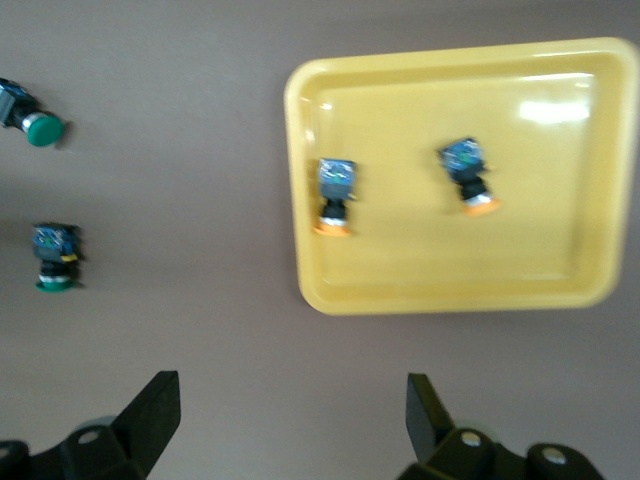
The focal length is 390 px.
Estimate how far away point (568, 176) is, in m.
0.408
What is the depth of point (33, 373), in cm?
51.6
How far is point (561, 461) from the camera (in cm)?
9.3
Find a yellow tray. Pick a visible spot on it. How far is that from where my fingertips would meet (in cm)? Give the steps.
Where the fingertips would meet: at (297, 382), depth ≈ 16.4 cm
Yellow tray: at (550, 107), depth ≈ 39.2 cm
Ahead = object depth - fingertip depth = 39.2 - 16.4 = 22.8 cm
Right of the fingertips ≈ 24.4 cm
Down from the fingertips ≈ -19.7 cm
Distance = sqrt(ahead^2 + right^2 + down^2) = sqrt(22.8^2 + 24.4^2 + (-19.7)^2) = 38.8 cm
